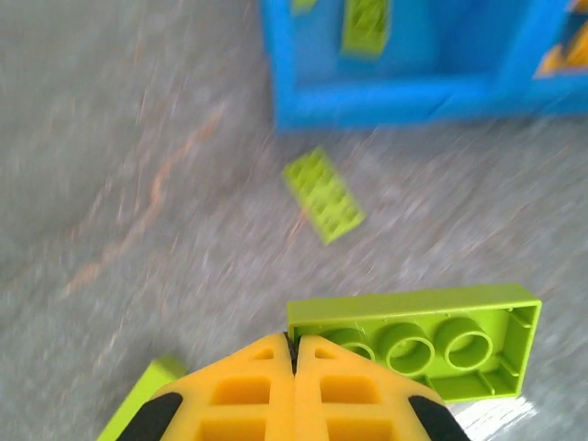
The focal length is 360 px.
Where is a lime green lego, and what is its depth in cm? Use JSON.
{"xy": [310, 176], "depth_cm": 27.0}
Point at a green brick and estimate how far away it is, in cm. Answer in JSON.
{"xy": [366, 22], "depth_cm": 27.5}
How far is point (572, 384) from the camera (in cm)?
25.5
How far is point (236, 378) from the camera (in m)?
0.070
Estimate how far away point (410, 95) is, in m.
0.229
